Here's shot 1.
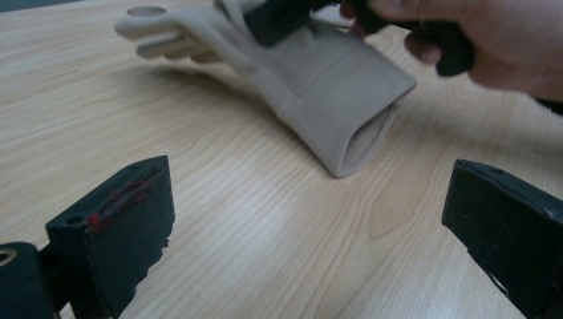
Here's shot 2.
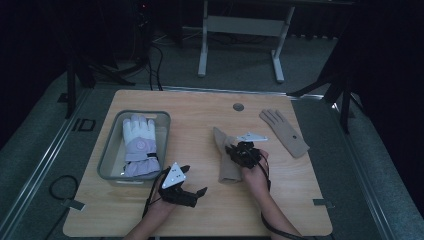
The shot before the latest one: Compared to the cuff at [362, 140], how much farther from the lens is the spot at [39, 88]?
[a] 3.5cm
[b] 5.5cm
a
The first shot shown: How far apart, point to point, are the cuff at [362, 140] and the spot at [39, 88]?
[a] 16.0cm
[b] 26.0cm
b
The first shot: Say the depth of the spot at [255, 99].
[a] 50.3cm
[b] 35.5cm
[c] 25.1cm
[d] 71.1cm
c
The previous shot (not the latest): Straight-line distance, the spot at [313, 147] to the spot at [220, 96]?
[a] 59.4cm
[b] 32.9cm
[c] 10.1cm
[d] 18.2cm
c
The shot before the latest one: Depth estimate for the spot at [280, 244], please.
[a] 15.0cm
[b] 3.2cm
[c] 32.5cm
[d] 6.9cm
a
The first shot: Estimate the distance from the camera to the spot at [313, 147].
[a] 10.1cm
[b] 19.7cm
b
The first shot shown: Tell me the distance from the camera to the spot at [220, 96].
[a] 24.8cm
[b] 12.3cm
a
